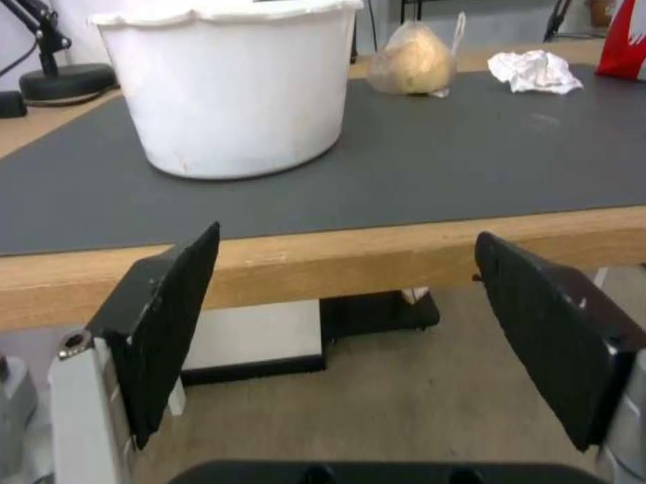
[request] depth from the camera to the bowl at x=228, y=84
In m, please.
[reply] 0.204
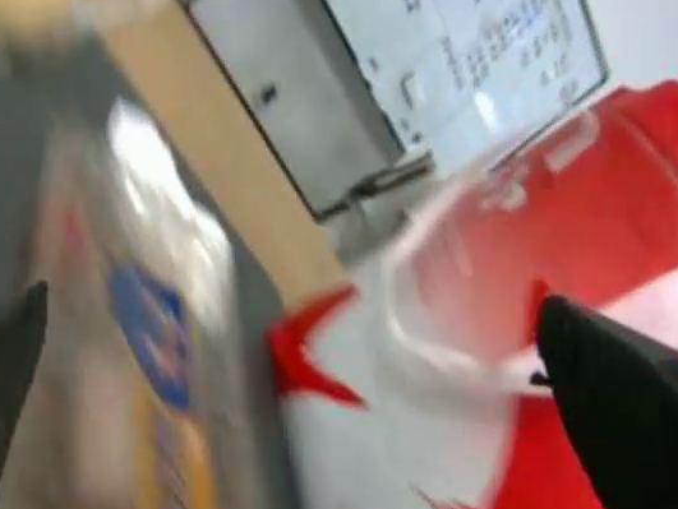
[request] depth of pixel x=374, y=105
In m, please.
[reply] 3.515
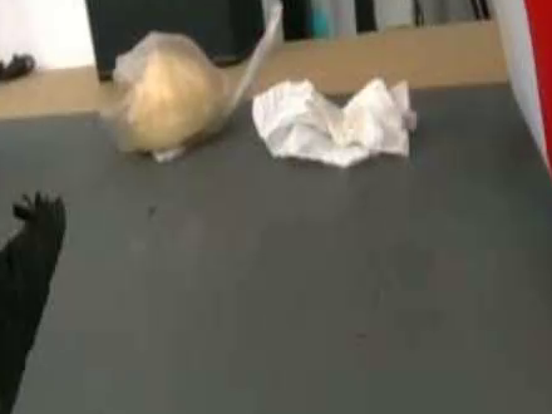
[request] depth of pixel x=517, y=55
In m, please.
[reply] 0.257
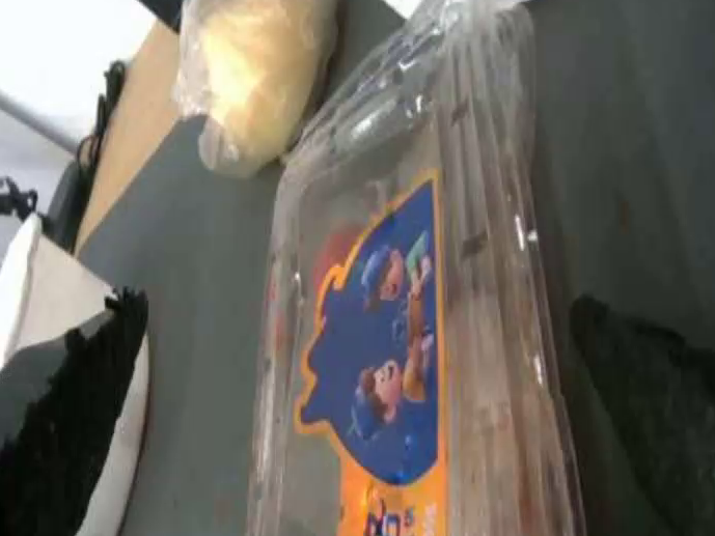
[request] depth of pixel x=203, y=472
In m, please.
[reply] 0.245
